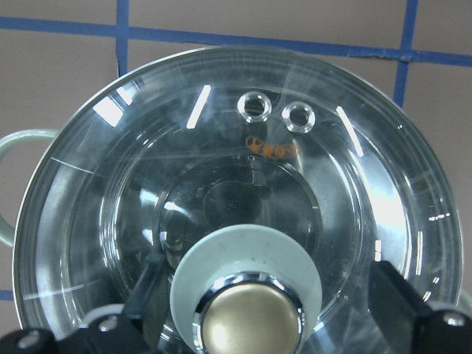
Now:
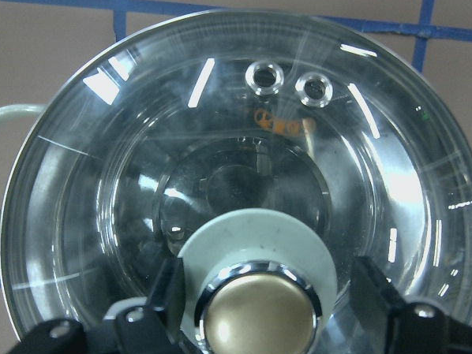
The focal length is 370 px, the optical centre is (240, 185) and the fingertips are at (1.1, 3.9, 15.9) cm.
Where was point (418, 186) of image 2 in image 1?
[399, 201]
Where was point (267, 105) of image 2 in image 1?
[256, 131]
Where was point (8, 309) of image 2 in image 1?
[19, 318]
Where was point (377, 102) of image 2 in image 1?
[358, 126]
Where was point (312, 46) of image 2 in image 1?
[298, 77]
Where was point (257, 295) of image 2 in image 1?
[249, 303]
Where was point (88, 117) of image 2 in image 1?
[96, 141]
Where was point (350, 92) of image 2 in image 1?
[334, 116]
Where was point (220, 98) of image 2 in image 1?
[215, 120]
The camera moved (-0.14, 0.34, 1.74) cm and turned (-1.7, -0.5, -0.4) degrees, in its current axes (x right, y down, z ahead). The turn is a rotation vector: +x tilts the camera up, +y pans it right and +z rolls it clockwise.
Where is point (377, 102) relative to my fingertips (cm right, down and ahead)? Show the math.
In image 1: (358, 126)
Lens distortion: small
Without the rotation = (358, 126) rotated by (1.7, 0.5, 0.4) degrees = (363, 115)
Shift in x = 363 − 377 = -14 px
Pixels from centre = 363 − 240 = 123 px
Depth = (focal length × move right − pixels from centre × move ahead) ÷ shift = (370 × (-0.14) − 123 × 1.74) ÷ (-14) = (-51.8 − 214.02) ÷ (-14) = -265.82 ÷ (-14) = 19.0 cm
Right of the camera = (x − centre x) × depth ÷ focal length = (377 − 240) × 19.0 ÷ 370 = 7.0 cm
Down from the camera = (y − centre y) × depth ÷ focal length = (102 − 185) × 19.0 ÷ 370 = -4.3 cm
From the fingertips = (right, down, depth) − fingertips = (7.0, -4.3, 19.0) − (1.1, 3.9, 15.9) = (5.9, -8.2, 3.1) cm
If I closed now, would that point be between the fingertips? no
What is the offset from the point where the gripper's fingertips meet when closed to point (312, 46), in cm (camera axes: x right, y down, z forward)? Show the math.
In image 1: (298, 77)
Lens distortion: small
Without the rotation = (298, 77) rotated by (1.7, 0.5, 0.4) degrees = (303, 65)
Shift in y = 65 − 46 = 19 px
Pixels from centre = 65 − 185 = -120 px
Depth = (focal length × move down − pixels from centre × move ahead) ÷ shift = (370 × 0.34 − (-120) × 1.74) ÷ 19 = (125.8 − (-208.8)) ÷ 19 = 334.6 ÷ 19 = 17.6 cm
Right of the camera = (x − centre x) × depth ÷ focal length = (312 − 240) × 17.6 ÷ 370 = 3.4 cm
Down from the camera = (y − centre y) × depth ÷ focal length = (46 − 185) × 17.6 ÷ 370 = -6.6 cm
From the fingertips = (right, down, depth) − fingertips = (3.4, -6.6, 17.6) − (1.1, 3.9, 15.9) = (2.3, -10.5, 1.7) cm
If I closed now, would that point be between the fingertips? no
